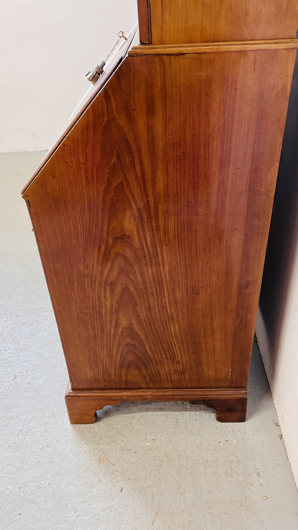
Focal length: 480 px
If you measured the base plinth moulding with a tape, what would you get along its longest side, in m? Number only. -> 0.54
